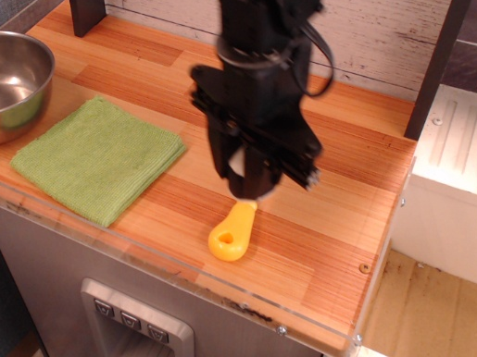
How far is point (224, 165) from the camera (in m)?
0.371
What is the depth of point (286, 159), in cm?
32.1
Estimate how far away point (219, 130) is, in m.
0.346
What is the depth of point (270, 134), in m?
0.312
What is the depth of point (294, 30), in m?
0.283
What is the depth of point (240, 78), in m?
0.304
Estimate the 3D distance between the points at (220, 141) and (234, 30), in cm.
8.9
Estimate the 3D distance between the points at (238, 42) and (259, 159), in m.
0.072
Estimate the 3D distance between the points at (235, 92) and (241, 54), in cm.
3.0
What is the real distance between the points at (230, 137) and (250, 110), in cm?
4.9
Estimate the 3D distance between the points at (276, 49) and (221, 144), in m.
0.086
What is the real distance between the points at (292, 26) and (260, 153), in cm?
7.9
